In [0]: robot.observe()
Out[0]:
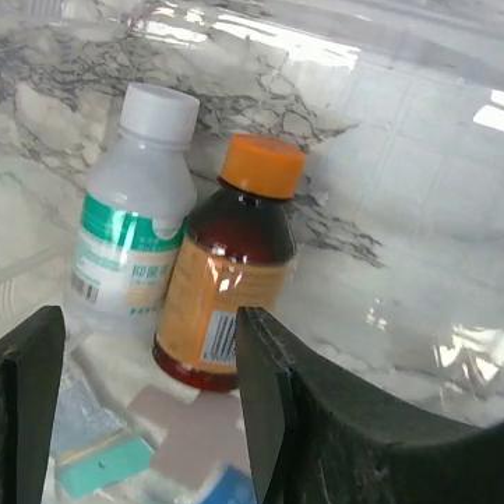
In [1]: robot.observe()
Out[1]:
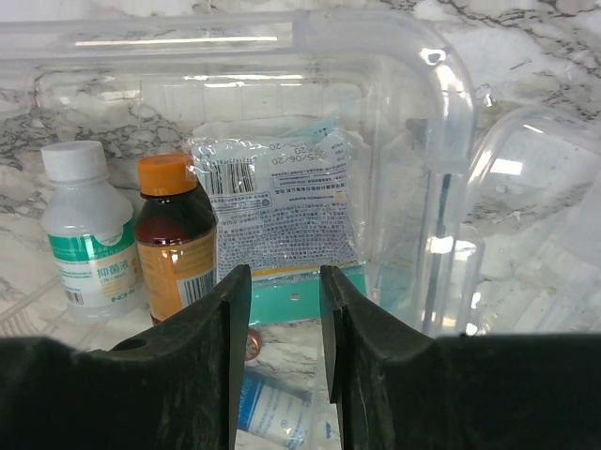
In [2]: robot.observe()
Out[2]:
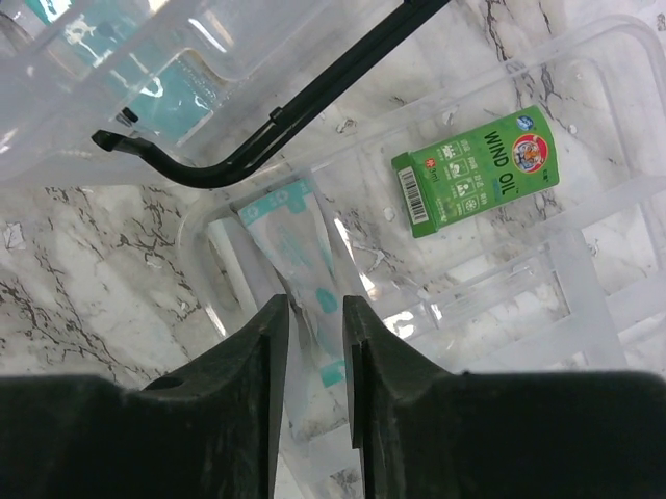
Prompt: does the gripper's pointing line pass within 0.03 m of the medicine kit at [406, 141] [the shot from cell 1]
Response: No

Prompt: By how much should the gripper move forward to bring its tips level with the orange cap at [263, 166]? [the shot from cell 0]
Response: Roughly 0.065 m.

